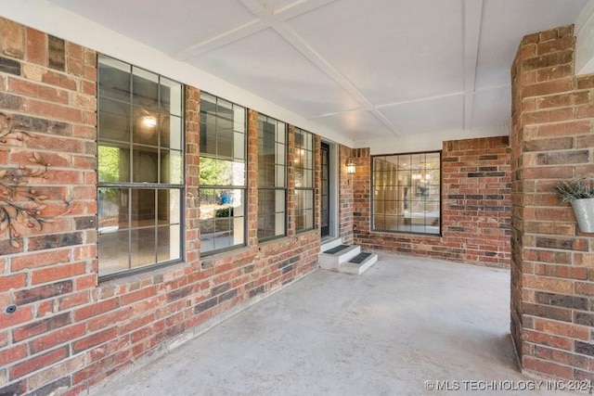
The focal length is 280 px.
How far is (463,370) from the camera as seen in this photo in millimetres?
2256

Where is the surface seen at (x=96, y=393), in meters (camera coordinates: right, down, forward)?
(-1.46, 1.43, 2.01)

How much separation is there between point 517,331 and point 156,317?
10.4 feet

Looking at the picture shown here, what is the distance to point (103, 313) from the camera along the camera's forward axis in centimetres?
210

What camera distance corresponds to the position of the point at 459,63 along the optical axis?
264 cm

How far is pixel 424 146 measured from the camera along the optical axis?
602cm

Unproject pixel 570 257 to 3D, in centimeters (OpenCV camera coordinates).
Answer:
(202, 44, 204)

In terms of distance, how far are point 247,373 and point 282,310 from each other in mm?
1186

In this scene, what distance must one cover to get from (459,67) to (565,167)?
1.32m

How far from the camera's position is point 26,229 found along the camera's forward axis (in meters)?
1.74

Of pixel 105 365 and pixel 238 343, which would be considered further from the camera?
pixel 238 343

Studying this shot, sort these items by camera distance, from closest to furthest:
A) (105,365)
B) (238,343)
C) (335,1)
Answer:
(335,1) → (105,365) → (238,343)

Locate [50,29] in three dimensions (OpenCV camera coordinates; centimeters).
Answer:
(-164, -113, 184)

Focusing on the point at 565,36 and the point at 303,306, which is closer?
the point at 565,36

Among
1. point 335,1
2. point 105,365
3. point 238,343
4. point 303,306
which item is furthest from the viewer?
point 303,306

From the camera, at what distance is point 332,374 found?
2215 mm

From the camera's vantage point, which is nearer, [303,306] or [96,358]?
[96,358]

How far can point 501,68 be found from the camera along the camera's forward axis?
2725 millimetres

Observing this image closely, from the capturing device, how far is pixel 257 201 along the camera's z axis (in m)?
3.75

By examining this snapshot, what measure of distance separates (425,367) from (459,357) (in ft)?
1.28

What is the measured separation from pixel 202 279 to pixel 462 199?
5.26 m

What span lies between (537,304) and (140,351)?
3.23m

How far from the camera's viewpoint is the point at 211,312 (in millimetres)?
2975
